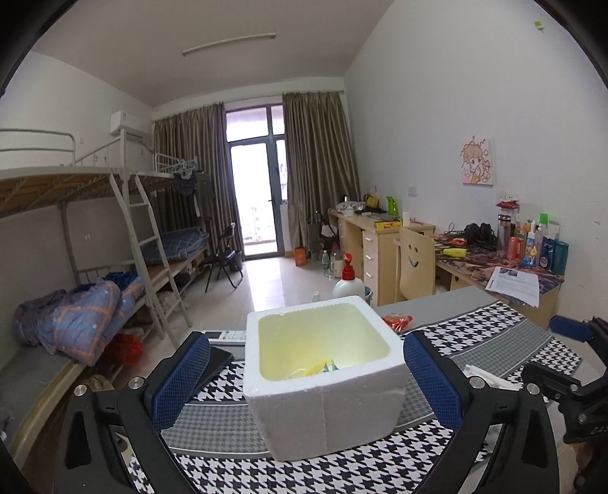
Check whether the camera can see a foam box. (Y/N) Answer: Y
